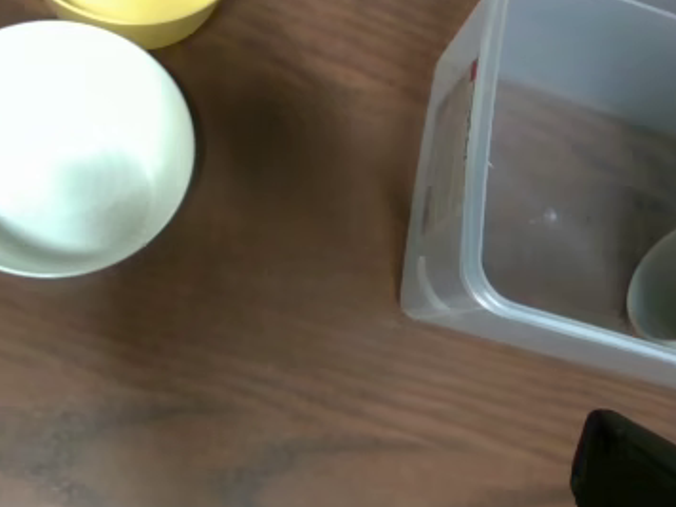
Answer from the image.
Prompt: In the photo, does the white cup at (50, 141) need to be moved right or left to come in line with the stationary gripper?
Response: right

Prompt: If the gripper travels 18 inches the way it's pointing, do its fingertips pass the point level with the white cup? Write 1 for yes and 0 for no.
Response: 1

